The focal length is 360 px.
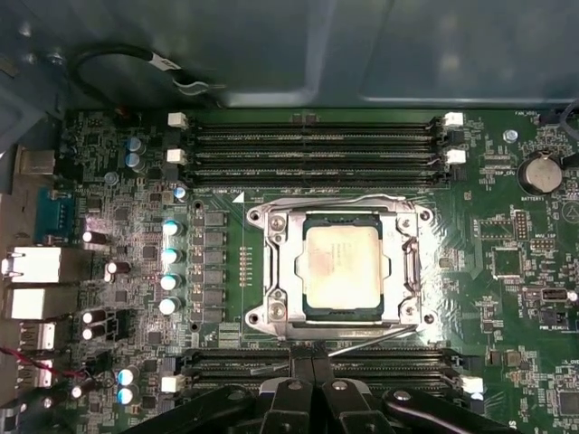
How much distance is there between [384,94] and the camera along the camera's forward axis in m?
0.195

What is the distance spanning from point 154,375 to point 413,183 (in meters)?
0.174

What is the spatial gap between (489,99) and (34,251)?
24.9 centimetres

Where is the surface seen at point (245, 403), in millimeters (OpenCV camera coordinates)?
(-12, 52, 101)

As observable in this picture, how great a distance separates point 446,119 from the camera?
190 mm

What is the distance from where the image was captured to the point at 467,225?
199 millimetres

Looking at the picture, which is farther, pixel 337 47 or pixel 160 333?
pixel 160 333

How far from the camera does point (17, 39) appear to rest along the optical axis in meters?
0.136

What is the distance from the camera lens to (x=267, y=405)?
104 millimetres

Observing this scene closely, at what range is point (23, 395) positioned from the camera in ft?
0.571

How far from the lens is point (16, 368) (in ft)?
0.568

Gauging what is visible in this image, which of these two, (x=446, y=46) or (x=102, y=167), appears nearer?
(x=446, y=46)

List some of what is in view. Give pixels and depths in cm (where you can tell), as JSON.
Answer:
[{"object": "thin wire bar", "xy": [348, 202]}, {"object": "cpu", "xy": [341, 268], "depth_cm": 18.8}, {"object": "board", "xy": [507, 262], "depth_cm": 19.6}, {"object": "cover", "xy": [273, 272], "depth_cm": 19.1}]

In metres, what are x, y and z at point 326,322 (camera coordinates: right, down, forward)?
(0.020, 0.053, 0.186)

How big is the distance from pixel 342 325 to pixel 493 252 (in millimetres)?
93

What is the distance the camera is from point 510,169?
0.203m

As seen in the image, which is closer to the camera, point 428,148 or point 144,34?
point 144,34

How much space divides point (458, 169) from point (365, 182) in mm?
48
